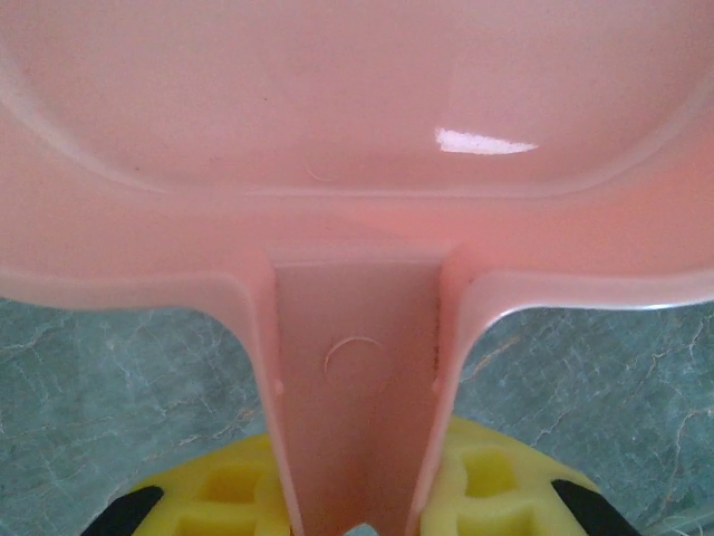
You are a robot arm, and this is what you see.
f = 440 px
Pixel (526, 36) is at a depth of 7 cm.
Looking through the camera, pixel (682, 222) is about 6 cm away.
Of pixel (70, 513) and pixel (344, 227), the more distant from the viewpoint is pixel (70, 513).
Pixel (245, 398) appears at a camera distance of 32 cm.
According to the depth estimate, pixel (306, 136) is 8 cm from the camera.
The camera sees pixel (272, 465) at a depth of 7 cm.
